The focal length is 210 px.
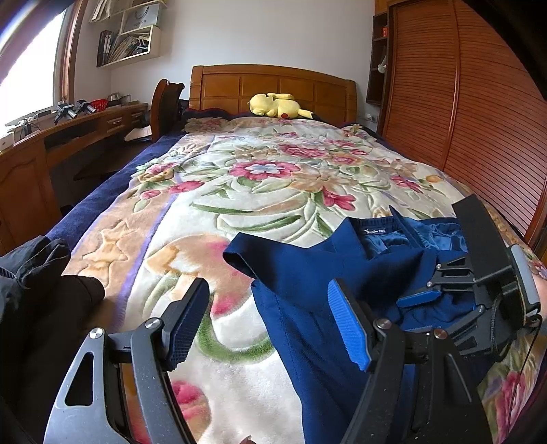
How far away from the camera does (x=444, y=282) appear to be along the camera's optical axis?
0.157m

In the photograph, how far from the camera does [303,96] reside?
143.3cm

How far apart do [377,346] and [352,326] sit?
1.6 centimetres

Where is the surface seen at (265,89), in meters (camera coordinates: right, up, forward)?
(-0.019, 1.088, 1.386)

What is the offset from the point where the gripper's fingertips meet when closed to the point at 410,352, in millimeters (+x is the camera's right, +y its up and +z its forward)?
(56, -13, -73)

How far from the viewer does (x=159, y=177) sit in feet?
1.634

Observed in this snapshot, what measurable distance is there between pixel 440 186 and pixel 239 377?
859 millimetres

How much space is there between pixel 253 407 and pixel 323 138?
4.078 feet

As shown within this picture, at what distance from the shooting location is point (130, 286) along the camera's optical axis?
220 mm

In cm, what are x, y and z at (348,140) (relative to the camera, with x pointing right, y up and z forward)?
(48.5, 53.9, 112.4)

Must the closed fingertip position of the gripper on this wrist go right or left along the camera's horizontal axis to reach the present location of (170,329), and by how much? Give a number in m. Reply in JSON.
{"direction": "left", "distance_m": 0.037}

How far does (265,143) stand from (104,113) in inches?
41.26

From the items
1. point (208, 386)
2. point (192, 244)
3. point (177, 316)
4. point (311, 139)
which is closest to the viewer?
point (177, 316)

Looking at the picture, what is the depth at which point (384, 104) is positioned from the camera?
123.1cm

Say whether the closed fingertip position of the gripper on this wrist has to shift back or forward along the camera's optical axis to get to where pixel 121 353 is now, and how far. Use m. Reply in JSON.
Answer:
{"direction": "back", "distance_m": 0.074}

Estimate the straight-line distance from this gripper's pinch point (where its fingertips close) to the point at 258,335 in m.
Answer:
0.094

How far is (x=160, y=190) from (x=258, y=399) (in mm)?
460

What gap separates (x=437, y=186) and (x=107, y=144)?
1796 millimetres

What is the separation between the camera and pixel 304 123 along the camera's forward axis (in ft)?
4.205

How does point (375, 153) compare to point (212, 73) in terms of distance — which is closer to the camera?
point (375, 153)

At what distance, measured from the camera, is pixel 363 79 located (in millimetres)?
1439

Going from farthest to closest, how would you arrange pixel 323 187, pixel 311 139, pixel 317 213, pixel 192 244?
pixel 311 139 → pixel 323 187 → pixel 317 213 → pixel 192 244

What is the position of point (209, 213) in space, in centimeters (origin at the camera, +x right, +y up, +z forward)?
(-10.7, 2.9, 37.3)

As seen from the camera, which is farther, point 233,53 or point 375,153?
point 233,53

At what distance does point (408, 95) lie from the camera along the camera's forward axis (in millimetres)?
992

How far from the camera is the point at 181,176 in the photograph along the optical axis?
52.2 centimetres
